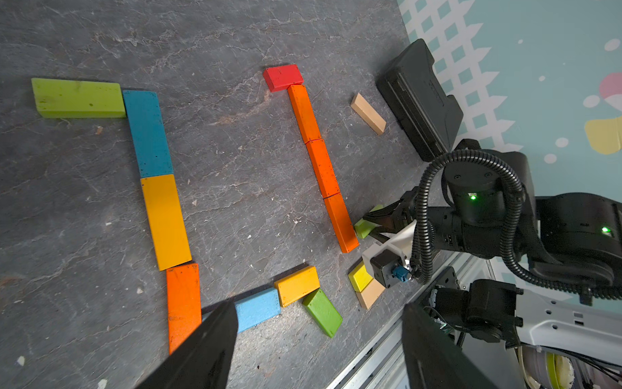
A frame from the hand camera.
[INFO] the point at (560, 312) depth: 32.3 cm
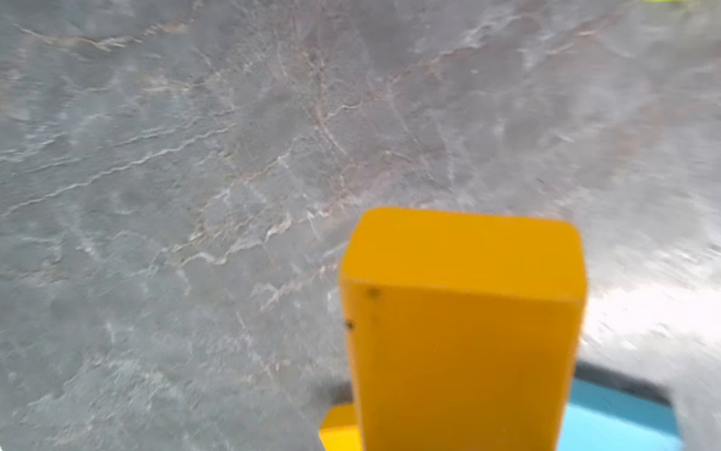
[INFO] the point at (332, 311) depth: 20.8 cm
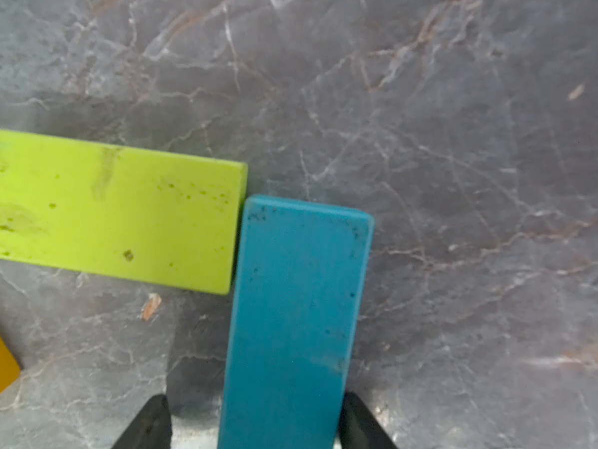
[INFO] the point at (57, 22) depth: 8.2 cm
